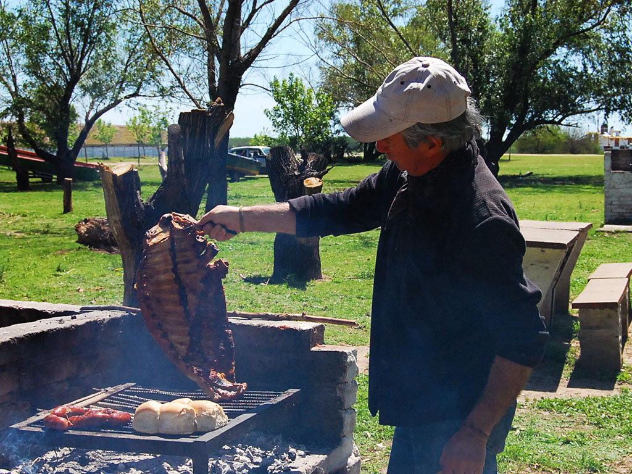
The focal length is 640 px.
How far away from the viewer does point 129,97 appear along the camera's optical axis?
941 inches

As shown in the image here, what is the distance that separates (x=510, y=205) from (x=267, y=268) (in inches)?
313

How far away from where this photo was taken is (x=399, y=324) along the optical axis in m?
2.18

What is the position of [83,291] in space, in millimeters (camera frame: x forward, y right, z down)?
(8281, -3035, 704)

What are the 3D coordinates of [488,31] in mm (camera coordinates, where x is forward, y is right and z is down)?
(19625, 5325, -6335)

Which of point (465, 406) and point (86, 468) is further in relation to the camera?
point (86, 468)

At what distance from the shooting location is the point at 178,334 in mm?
3064

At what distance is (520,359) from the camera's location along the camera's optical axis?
191 centimetres

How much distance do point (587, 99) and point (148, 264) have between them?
21.8m

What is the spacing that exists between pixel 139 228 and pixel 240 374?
8.36 ft

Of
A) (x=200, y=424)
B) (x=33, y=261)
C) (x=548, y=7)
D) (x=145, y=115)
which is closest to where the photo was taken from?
(x=200, y=424)

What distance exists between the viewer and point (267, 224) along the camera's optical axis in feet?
9.16

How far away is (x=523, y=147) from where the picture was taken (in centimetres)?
5706

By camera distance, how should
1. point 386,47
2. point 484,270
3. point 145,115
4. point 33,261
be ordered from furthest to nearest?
point 145,115 → point 386,47 → point 33,261 → point 484,270

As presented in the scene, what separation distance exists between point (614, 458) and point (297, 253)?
547 centimetres

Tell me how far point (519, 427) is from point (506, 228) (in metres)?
3.02

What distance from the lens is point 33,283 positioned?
345 inches

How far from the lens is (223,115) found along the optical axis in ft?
20.9

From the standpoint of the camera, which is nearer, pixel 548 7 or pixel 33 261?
pixel 33 261

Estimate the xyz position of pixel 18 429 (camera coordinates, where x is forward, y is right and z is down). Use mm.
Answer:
(2607, -1219, 789)

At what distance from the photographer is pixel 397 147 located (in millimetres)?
2094

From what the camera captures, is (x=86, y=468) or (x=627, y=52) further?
(x=627, y=52)

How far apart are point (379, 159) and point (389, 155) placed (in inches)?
1457
